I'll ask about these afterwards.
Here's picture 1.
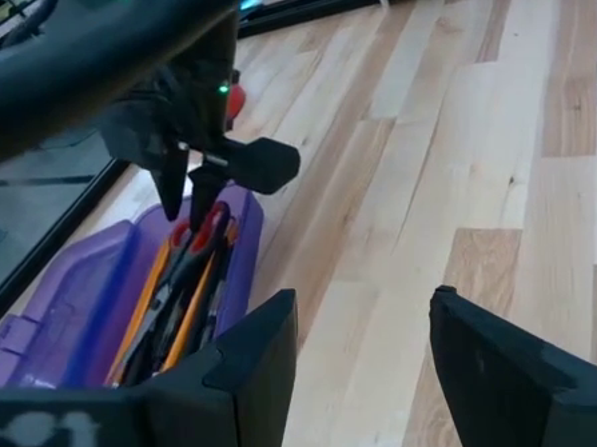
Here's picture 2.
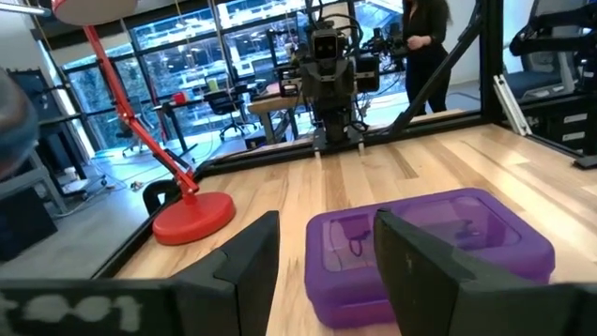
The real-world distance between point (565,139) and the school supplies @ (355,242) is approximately 709 mm.
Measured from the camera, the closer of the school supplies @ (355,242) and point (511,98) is the school supplies @ (355,242).
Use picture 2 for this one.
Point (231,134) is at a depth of 3980 mm.
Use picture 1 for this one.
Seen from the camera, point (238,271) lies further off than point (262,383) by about 292 mm.
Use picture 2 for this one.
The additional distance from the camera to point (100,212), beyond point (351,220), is 2689 mm.
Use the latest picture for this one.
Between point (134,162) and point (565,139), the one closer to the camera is point (565,139).
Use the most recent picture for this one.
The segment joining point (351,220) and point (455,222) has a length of 111 mm.
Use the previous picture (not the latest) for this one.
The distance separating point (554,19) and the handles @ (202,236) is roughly 431 mm.
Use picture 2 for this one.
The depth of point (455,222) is 319 mm.
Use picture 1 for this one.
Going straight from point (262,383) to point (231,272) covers 289 mm.
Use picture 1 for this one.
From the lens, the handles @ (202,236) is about 405 mm away.
